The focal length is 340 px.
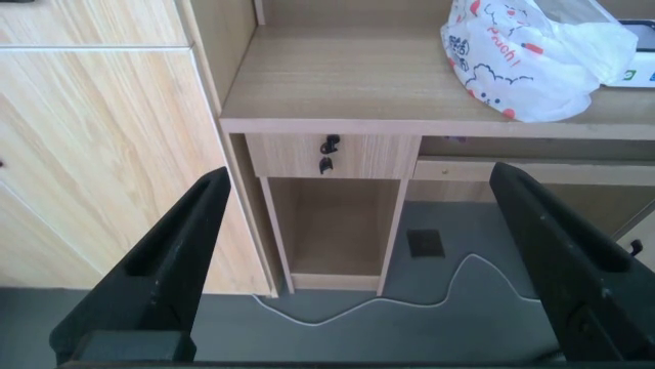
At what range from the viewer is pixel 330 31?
0.708m

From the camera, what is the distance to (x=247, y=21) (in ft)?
2.154

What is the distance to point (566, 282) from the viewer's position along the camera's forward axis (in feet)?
0.299

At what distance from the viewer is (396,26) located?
718 millimetres

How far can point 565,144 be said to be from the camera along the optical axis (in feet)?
1.936

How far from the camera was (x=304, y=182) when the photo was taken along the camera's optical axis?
3.872 feet

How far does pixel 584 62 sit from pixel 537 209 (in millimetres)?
490

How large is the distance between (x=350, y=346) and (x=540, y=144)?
2.420ft

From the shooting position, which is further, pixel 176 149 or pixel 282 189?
pixel 282 189

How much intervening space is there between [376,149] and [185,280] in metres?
0.509

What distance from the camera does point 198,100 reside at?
1.629ft

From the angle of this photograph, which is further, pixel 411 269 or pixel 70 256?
pixel 411 269

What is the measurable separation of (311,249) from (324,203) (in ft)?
0.580

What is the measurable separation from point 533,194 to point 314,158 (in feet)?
1.613

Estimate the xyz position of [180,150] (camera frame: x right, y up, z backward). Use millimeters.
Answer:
(-249, 72, -572)

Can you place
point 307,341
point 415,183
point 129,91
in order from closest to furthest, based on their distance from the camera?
point 129,91 → point 307,341 → point 415,183

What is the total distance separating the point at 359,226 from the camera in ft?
3.565

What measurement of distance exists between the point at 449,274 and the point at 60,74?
1106mm

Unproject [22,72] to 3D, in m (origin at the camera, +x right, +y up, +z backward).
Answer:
(-0.431, 0.171, -0.472)

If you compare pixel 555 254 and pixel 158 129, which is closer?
pixel 555 254

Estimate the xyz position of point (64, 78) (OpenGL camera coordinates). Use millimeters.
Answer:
(-374, 163, -476)

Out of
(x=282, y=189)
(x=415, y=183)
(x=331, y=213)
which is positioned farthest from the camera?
(x=415, y=183)

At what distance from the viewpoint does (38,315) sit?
3.512ft
